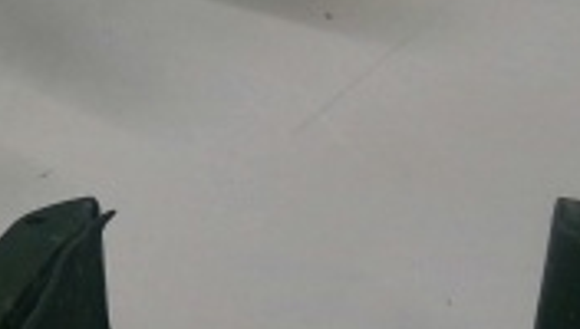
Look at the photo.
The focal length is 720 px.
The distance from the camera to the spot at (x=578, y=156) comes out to 218mm.
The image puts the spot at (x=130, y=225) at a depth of 205mm.
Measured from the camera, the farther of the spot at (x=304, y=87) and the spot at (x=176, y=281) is the spot at (x=304, y=87).
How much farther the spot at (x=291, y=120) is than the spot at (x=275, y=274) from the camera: 58mm.
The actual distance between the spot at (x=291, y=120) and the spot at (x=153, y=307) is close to 90mm.
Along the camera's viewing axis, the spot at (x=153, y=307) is 179mm out.
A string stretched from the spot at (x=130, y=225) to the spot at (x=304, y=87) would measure 88mm.
